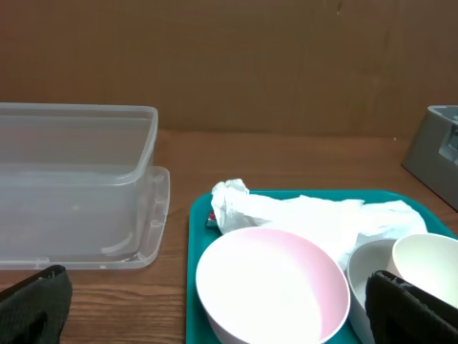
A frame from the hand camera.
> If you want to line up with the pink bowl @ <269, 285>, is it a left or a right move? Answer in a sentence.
To grasp the pink bowl @ <269, 285>, the jaws have to slide right.
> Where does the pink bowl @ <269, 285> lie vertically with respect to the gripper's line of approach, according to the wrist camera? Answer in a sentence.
In the end effector's frame, the pink bowl @ <269, 285>'s up/down displacement from the approach line is 14.7 centimetres down.
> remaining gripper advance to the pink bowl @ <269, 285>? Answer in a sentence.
Along the tool axis, the pink bowl @ <269, 285> sits beyond the tool tip by 14.1 centimetres.
